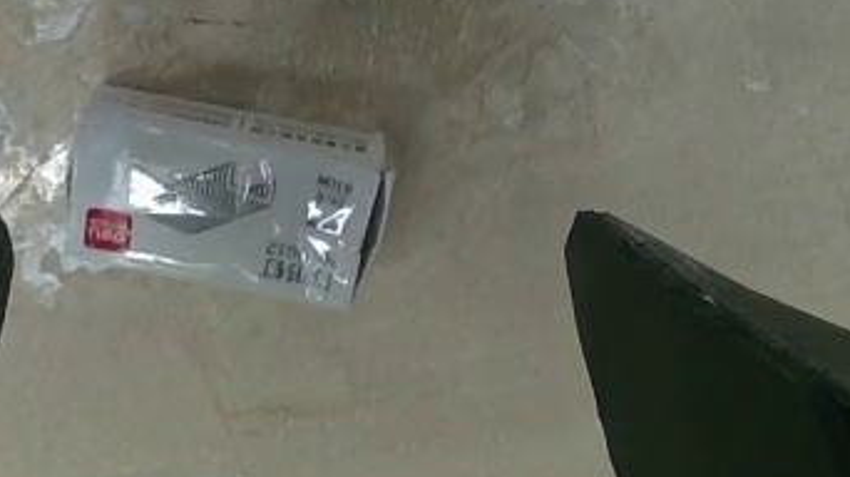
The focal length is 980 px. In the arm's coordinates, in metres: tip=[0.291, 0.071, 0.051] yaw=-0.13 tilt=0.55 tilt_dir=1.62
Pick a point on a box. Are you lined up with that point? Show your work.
Box: at (229, 197)
Going straight down, the gripper lands at: (302, 177)
Error right in the image ~ -0.014 m
Error up in the image ~ -0.004 m
Image right, in the arm's axes = (cos(yaw), sin(yaw)) = (cos(-0.13), sin(-0.13)) = (0.992, -0.130)
Image up, in the arm's axes = (-sin(yaw), cos(yaw)) = (0.130, 0.992)
Move = error right * image right + error up * image up = -0.014 * (0.992, -0.130) + (-0.004) * (0.130, 0.992) = (-0.014, -0.002) m
Target = tip + move = (0.291, 0.071) + (-0.014, -0.002) = (0.277, 0.069) m
Length of the move = sqrt((-0.014)**2 + (-0.002)**2) = 0.014 m
Lined up (within 0.02 m)? 0.014 < 0.02, so yes
